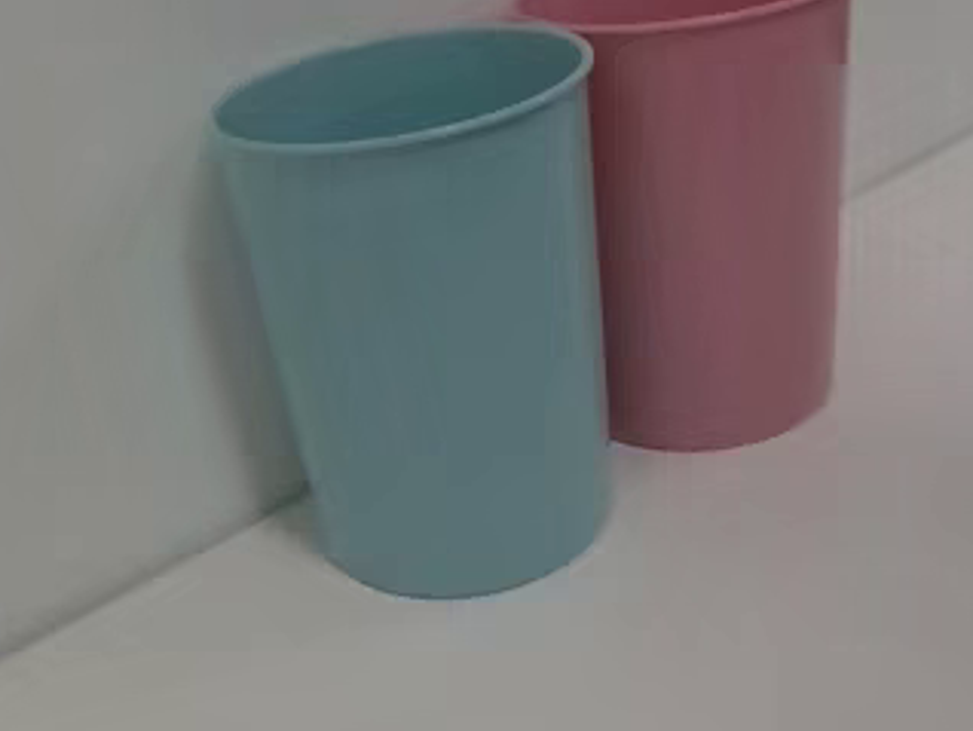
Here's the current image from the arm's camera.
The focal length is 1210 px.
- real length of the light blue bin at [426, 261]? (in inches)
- 10.4in end to end.
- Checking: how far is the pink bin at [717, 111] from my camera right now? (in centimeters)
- Looks like 52.8cm.
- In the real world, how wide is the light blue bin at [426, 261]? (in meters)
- 0.145m, roughly.
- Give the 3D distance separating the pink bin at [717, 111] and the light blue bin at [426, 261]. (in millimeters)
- Roughly 161mm.
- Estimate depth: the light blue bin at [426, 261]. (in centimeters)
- Depth: 46.9cm.
